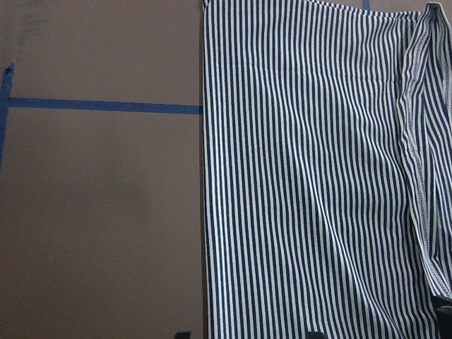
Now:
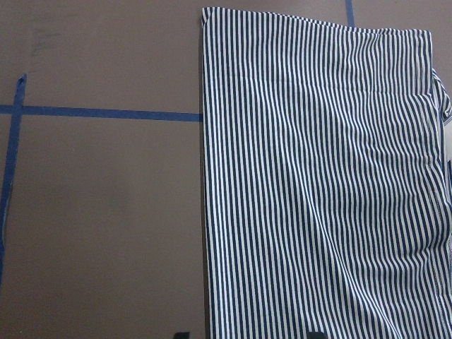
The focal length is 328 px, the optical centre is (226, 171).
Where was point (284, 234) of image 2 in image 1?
[290, 236]
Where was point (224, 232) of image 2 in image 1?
[225, 235]
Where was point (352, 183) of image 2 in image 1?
[365, 181]
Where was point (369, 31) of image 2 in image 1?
[387, 15]
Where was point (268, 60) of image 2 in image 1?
[275, 47]
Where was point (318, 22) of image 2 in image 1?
[330, 4]
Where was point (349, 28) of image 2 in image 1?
[365, 12]
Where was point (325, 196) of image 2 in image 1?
[336, 196]
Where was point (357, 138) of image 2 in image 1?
[372, 133]
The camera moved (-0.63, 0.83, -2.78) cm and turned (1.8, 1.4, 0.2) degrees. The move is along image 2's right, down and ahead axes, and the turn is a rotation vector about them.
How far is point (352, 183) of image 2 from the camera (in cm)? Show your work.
Match in image 1: (365, 181)
Lens distortion: small
Corrected for the turn = (365, 181) rotated by (-1.8, -1.4, -0.2) degrees = (356, 191)
Parallax in y = 191 - 183 = 8 px, too small to triangulate
Depth ≈ 38.9 cm
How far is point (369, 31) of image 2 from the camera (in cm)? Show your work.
Match in image 1: (387, 15)
Lens distortion: small
Corrected for the turn = (387, 15) rotated by (-1.8, -1.4, -0.2) degrees = (374, 29)
Parallax in x = 374 - 369 = 5 px, too small to triangulate
Depth ≈ 44.0 cm
